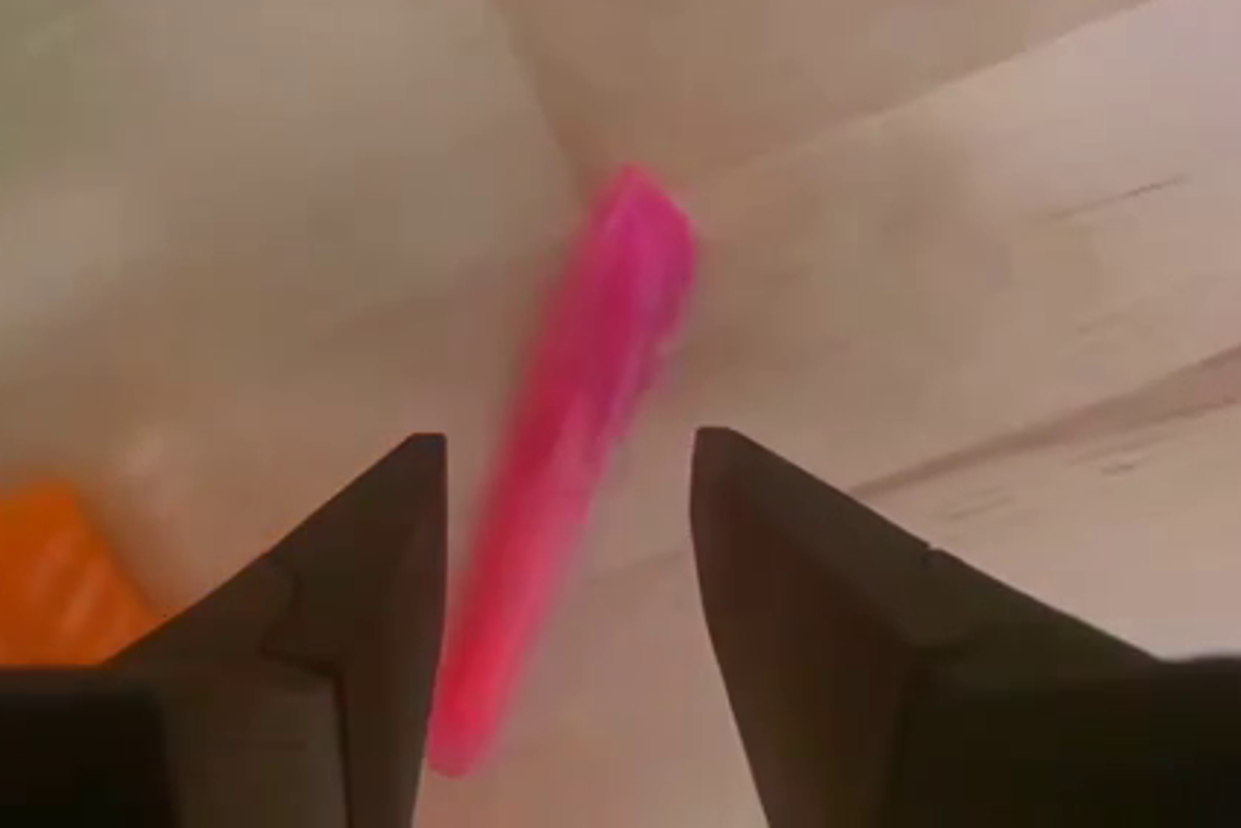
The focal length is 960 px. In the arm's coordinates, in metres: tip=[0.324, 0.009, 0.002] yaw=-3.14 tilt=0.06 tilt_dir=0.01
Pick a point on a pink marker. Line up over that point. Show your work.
Pink marker: at (621, 296)
Going straight down, the gripper lands at: (576, 426)
Error right in the image ≈ 0.005 m
Error up in the image ≈ 0.017 m
Image right, in the arm's axes = (cos(yaw), sin(yaw)) = (cos(-3.14), sin(-3.14)) = (-1.000, -0.002)
Image up, in the arm's axes = (-sin(yaw), cos(yaw)) = (0.002, -1.000)
Move = error right * image right + error up * image up = 0.005 * (-1.000, -0.002) + 0.017 * (0.002, -1.000) = (-0.005, -0.017) m
New position = tip + move = (0.324, 0.009) + (-0.005, -0.017) = (0.319, -0.008) m
Distance to move = sqrt((-0.005)^2 + (-0.017)^2) = 0.018 m
Lined up already (within 0.02 m)? 0.018 < 0.02, so yes
